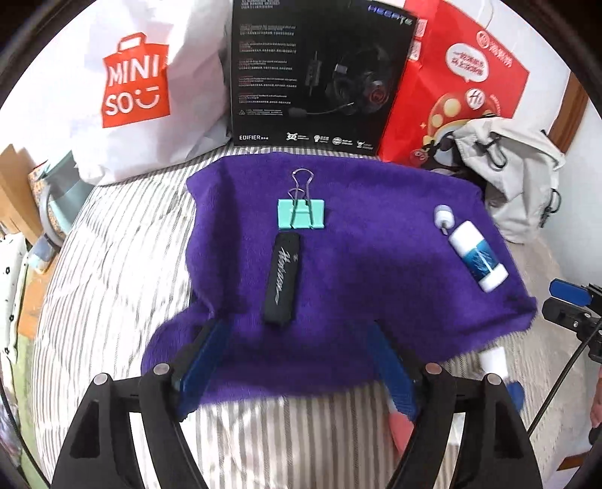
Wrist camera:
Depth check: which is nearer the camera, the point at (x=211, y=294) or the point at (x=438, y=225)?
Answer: The point at (x=211, y=294) is closer to the camera.
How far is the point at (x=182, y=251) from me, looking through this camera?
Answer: Somewhere near 19.7 centimeters.
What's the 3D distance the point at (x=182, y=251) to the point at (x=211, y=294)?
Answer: Best guess: 8.0 centimeters.
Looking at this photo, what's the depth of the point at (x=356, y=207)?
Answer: Roughly 23.8 centimeters.
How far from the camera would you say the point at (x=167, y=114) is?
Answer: 17.8 centimeters or so.
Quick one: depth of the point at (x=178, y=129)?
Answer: About 20.8 centimeters from the camera.
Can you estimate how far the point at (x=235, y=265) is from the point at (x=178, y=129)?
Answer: I get 17.7 centimeters.
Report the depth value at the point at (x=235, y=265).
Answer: About 18.4 centimeters from the camera.
